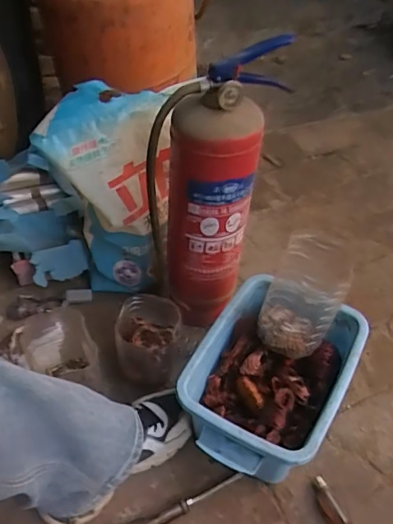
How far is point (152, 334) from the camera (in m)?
0.749
